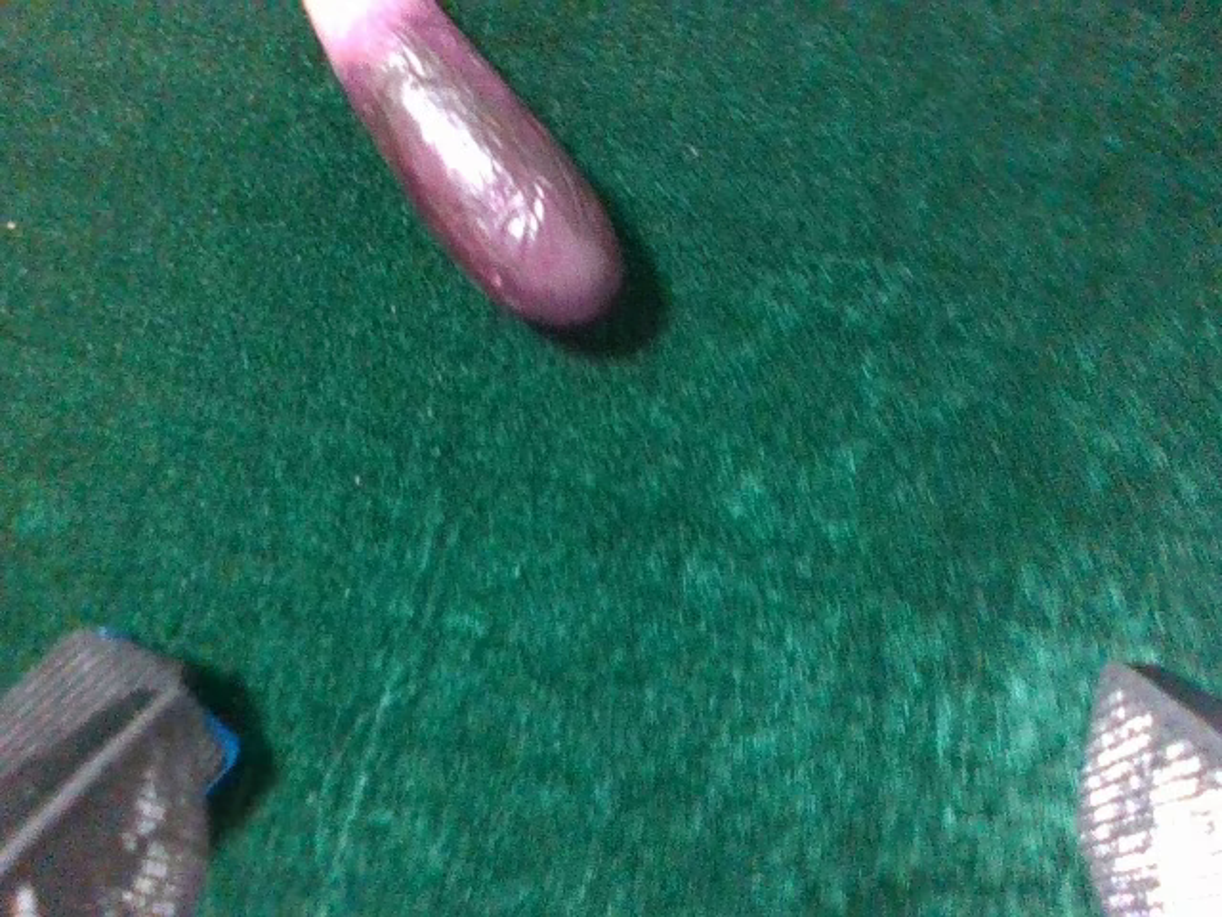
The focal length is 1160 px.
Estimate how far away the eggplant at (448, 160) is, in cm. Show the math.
True size ≈ 4.0 cm
Endpoints: (407, 191), (524, 105)
Apparent size = sqrt((524 - 407)^2 + (191 - 105)^2) = 145 px
Depth = focal length * true size / apparent size = 1160 * 4.0 / 145 = 32.0 cm
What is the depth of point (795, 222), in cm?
35.4
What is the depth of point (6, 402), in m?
0.347
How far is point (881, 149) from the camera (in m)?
0.358
